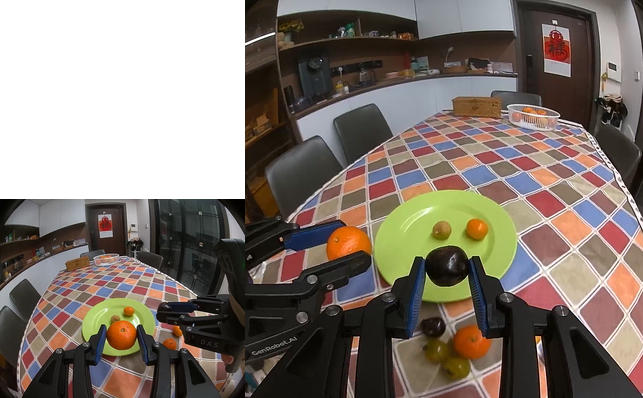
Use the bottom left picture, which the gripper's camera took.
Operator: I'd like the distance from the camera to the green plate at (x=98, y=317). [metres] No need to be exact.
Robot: 0.31 metres
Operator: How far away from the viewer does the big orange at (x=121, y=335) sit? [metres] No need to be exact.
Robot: 0.10 metres
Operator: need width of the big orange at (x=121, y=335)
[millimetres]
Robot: 38 millimetres
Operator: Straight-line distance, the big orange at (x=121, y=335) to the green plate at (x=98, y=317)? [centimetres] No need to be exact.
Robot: 22 centimetres
